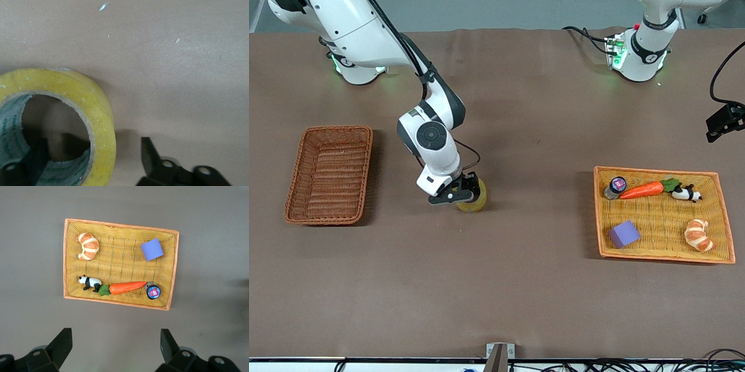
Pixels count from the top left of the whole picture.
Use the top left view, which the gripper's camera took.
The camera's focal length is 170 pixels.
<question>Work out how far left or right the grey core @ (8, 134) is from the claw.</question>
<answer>From here, 3 in left.</answer>
